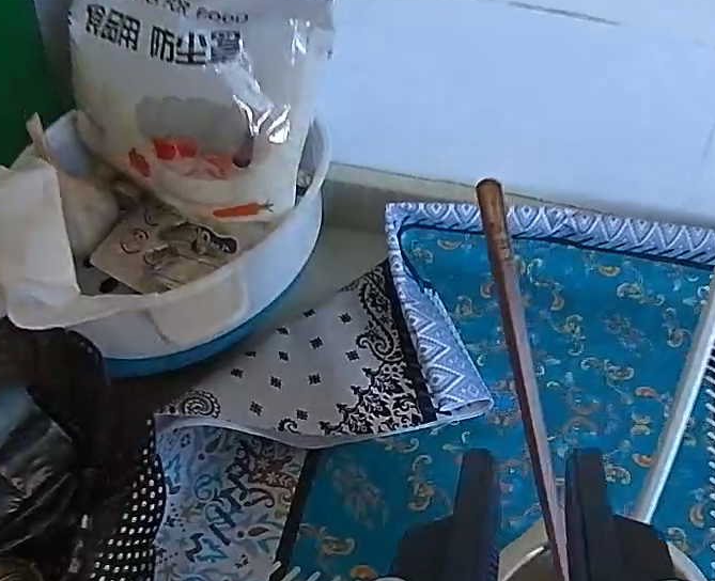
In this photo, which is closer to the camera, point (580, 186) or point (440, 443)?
point (440, 443)

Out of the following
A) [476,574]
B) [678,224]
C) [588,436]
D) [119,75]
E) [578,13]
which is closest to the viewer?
[476,574]

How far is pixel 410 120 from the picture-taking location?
1.259 ft

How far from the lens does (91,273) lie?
342 mm

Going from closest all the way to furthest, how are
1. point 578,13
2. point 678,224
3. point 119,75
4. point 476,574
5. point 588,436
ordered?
point 476,574
point 119,75
point 578,13
point 588,436
point 678,224

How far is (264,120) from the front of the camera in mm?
280

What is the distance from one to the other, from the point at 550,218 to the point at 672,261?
8.5 centimetres

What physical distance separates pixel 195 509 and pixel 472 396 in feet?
0.512

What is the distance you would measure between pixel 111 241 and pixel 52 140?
89mm

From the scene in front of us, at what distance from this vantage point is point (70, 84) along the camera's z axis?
1.288ft

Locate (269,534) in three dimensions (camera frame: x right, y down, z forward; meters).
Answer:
(-0.048, 0.118, 0.309)

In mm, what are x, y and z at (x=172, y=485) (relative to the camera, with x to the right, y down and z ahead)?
(-101, 98, 324)

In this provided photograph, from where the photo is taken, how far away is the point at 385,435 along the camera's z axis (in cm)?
34.1

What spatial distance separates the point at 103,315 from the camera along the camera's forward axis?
0.892 ft

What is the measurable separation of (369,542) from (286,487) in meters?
0.051

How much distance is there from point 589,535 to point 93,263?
311mm

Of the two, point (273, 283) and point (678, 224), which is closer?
point (273, 283)

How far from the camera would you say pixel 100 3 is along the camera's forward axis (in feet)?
0.890

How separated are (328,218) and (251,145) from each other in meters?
0.150

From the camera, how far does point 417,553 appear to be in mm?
92

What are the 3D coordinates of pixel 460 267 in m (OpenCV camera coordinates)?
(0.066, -0.015, 0.417)

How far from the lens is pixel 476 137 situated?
37.7cm

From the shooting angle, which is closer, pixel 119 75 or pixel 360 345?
pixel 119 75
